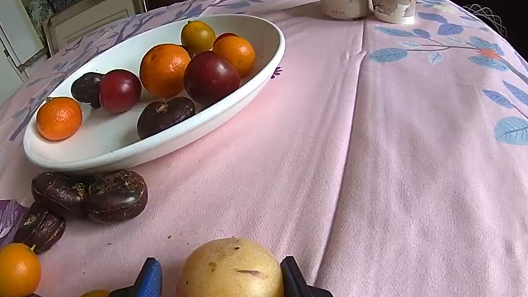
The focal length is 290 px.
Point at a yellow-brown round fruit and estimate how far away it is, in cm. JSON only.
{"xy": [231, 279], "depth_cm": 9.9}
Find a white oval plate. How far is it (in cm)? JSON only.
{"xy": [107, 143], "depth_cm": 22.3}
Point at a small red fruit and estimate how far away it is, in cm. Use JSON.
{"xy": [120, 85], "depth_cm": 22.7}
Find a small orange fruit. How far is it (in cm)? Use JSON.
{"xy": [14, 266], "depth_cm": 13.6}
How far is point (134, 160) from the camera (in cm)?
16.8
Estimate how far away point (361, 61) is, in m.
0.217
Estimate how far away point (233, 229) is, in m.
0.149
